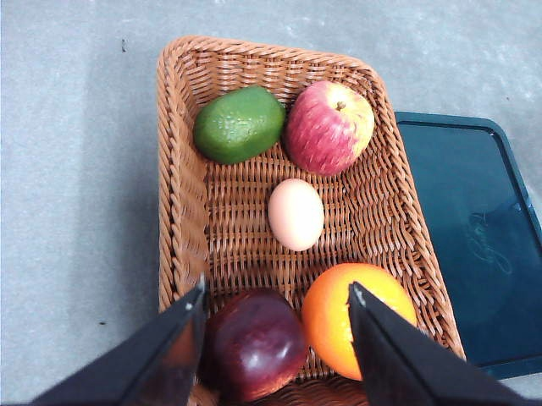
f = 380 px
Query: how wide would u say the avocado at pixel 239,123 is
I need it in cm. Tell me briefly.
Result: Width-wise, the avocado at pixel 239,123 comes in at 5.2 cm.
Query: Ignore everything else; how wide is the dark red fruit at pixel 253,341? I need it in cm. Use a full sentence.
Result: The dark red fruit at pixel 253,341 is roughly 6.8 cm across.
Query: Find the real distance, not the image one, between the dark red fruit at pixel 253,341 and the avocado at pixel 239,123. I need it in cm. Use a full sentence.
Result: distance from the dark red fruit at pixel 253,341 to the avocado at pixel 239,123 is roughly 15.6 cm
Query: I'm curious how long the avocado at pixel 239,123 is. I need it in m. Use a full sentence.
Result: End to end, the avocado at pixel 239,123 spans about 0.078 m.
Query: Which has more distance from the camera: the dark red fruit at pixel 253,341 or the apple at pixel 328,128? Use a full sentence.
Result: Seen from the camera, of the apple at pixel 328,128 and the dark red fruit at pixel 253,341 the further one is the apple.
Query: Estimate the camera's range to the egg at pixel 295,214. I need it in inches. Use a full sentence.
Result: In camera coordinates, the egg at pixel 295,214 has a depth of 11.4 in.
